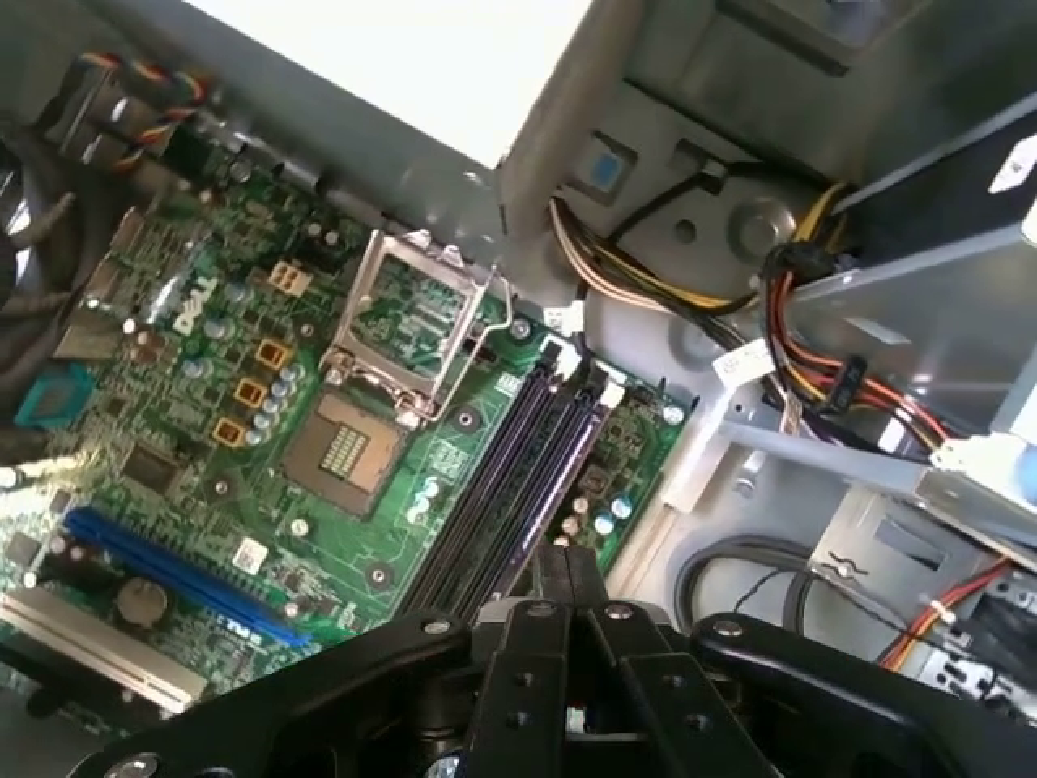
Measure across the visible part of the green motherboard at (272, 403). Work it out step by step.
Physical size ≈ 19.8 cm
Endpoints: (148, 644), (365, 225)
Size in the image = √((365 - 148)² + (644 - 225)²) = 472 px
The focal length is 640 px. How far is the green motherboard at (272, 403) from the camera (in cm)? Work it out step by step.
Depth = focal length · physical size / size in the image = 640 · 19.8 / 472 = 26.8 cm
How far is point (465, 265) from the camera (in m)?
0.24
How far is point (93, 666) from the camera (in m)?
0.25
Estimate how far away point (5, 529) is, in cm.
26.6
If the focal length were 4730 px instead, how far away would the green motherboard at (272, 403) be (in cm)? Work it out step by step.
Depth = focal length · physical size / size in the image = 4730 · 19.8 / 472 = 198.4 cm
